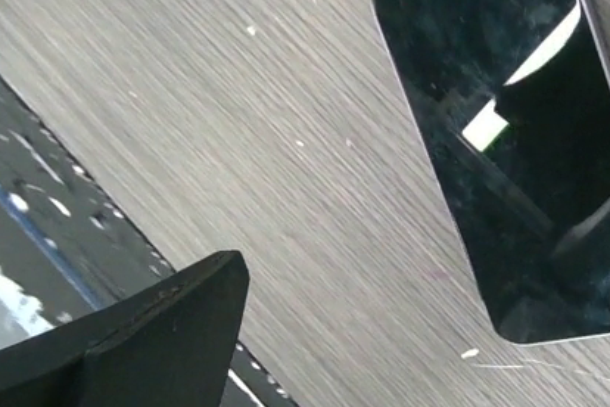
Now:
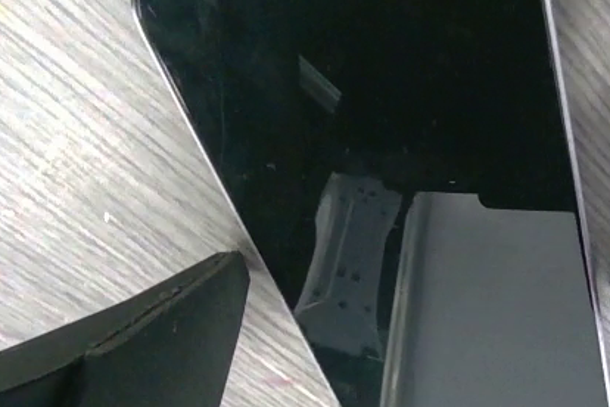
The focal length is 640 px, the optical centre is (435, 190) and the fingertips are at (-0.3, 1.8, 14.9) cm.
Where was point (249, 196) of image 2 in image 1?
[422, 111]
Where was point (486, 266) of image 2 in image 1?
[567, 156]
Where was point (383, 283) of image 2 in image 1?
[511, 168]
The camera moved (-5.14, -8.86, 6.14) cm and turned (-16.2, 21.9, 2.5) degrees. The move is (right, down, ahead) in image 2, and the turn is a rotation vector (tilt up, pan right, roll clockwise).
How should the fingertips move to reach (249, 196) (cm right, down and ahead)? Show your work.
Same point in image 1: (422, 111)
Lens distortion: small
Corrected for the turn = (422, 111) rotated by (16.2, -21.9, -2.5) degrees = (139, -97)
Disparity in y = -97 − 196 = -293 px
Pixels from centre = -97 − 190 = -287 px
Depth = (focal length × move down − pixels from centre × move ahead) / disparity = (640 × (-8.86) − (-287) × 6.14) / (-293) = (-5670.4 − (-1762.18)) / (-293) = -3908.22 / (-293) = 13.3 cm
Right of the camera = (x − centre x) × depth / focal length = (249 − 435) × 13.3 / 640 = -3.9 cm
Down from the camera = (y − centre y) × depth / focal length = (196 − 190) × 13.3 / 640 = 0.1 cm
From the fingertips = (right, down, depth) − fingertips = (-3.9, 0.1, 13.3) − (-0.3, 1.8, 14.9) = (-3.6, -1.7, -1.6) cm
Between the fingers? no
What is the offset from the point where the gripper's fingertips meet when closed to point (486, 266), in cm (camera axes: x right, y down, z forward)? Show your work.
Same point in image 1: (567, 156)
Lens distortion: small
Corrected for the turn = (567, 156) rotated by (16.2, -21.9, -2.5) degrees = (312, -36)
Disparity in y = -36 − 266 = -302 px
Pixels from centre = -36 − 190 = -226 px
Depth = (focal length × move down − pixels from centre × move ahead) / disparity = (640 × (-8.86) − (-226) × 6.14) / (-302) = (-5670.4 − (-1387.64)) / (-302) = -4282.76 / (-302) = 14.2 cm
Right of the camera = (x − centre x) × depth / focal length = (486 − 435) × 14.2 / 640 = 1.1 cm
Down from the camera = (y − centre y) × depth / focal length = (266 − 190) × 14.2 / 640 = 1.7 cm
From the fingertips = (right, down, depth) − fingertips = (1.1, 1.7, 14.2) − (-0.3, 1.8, 14.9) = (1.4, -0.1, -0.7) cm
Between the fingers? yes
